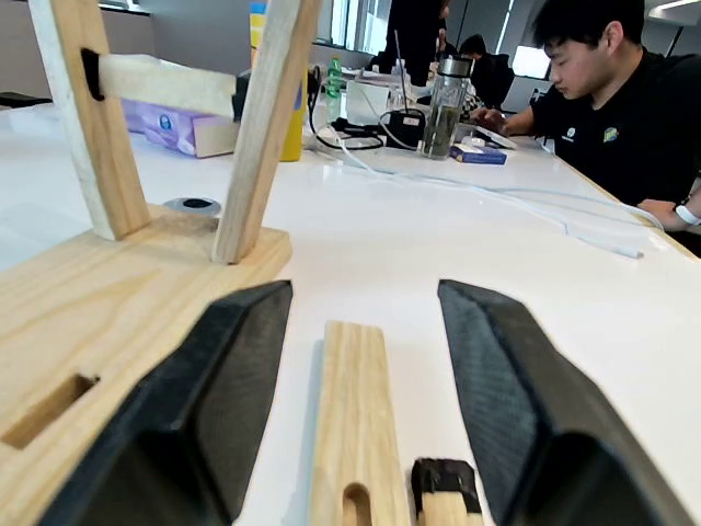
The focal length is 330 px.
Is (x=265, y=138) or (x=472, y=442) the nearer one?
(x=472, y=442)

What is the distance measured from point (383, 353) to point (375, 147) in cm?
63.9

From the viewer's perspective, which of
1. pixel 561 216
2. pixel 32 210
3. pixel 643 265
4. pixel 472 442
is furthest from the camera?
pixel 561 216

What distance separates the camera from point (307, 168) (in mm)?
539

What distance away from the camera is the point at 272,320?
0.09 m

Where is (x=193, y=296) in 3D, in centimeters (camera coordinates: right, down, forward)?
(-9.8, 1.1, 19.8)

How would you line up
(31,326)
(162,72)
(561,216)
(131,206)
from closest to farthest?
(31,326), (162,72), (131,206), (561,216)

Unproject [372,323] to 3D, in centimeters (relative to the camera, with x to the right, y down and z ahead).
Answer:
(1.1, 3.2, 23.1)

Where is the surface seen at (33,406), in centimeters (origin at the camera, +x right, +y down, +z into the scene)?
(-12.9, 5.1, 13.1)

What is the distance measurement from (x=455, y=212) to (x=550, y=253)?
127 millimetres

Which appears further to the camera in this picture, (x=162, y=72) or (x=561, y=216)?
(x=561, y=216)

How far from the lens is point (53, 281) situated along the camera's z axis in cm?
19.4

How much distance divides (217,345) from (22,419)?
0.13 m

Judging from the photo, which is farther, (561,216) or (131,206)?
(561,216)

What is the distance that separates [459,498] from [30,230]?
0.37 m

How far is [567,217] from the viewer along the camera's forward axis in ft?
1.57

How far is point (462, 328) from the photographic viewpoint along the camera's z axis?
0.08 metres

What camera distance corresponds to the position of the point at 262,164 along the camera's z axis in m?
0.21

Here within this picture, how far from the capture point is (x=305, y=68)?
200 millimetres

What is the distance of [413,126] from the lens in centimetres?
72.4

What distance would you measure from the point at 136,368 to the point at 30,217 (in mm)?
255

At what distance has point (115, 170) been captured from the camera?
0.764ft

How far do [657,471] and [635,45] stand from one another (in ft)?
3.83
